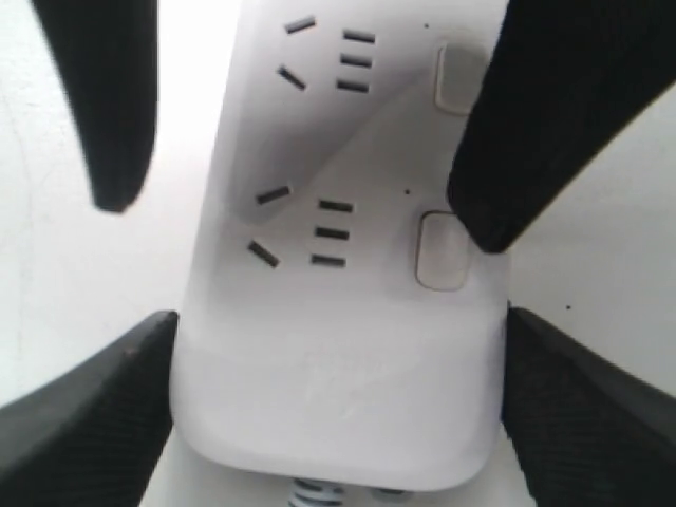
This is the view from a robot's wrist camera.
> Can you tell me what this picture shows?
A close-up of a white power strip on a pale surface, with dark gripper parts reaching in from the edges of the view.
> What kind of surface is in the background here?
A plain white surface
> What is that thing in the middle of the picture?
It's a white power strip with slotted outlets and small pale switches.
> What is the depth value of the point at [443, 252]?
Its depth is about 10.9 centimetres.
> distance camera point [62, 325]
Point [62, 325] sits about 13.3 centimetres away.
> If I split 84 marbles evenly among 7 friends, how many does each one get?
12 marbles
